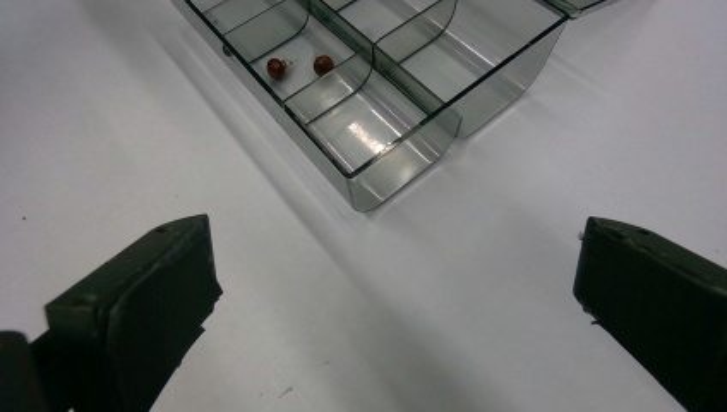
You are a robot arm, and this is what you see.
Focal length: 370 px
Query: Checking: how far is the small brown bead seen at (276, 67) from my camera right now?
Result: 8.1 in.
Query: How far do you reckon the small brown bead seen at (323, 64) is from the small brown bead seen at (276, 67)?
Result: 1.0 in.
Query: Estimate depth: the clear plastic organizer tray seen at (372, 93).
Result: 7.9 in.
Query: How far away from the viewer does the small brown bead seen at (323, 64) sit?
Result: 8.1 in.
